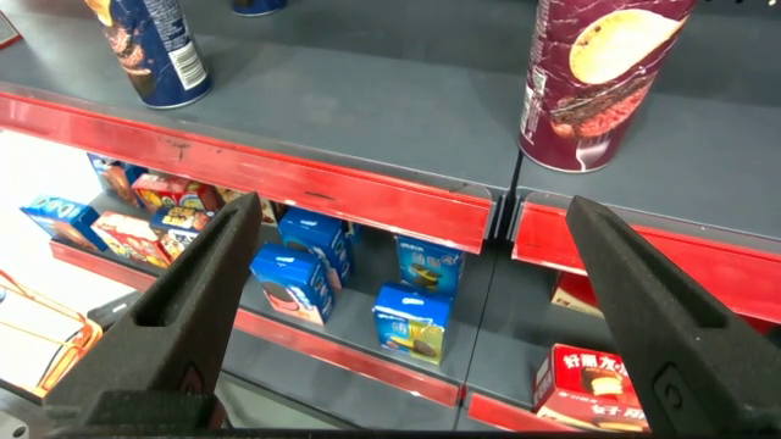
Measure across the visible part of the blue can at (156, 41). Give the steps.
True size: about 6.2 cm
Edge pixels: (119, 62), (187, 25)
Size in pixels = sqrt((187 - 119)^2 + (62 - 25)^2) = 77 px
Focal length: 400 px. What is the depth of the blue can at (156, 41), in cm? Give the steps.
Depth = focal length * true size / size in pixels = 400 * 6.2 / 77 = 32.2 cm
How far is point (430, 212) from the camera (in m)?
0.28
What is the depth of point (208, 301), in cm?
8.4
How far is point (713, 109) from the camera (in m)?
0.29
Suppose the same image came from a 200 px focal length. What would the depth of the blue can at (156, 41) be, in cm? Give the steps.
Depth = focal length * true size / size in pixels = 200 * 6.2 / 77 = 16.1 cm
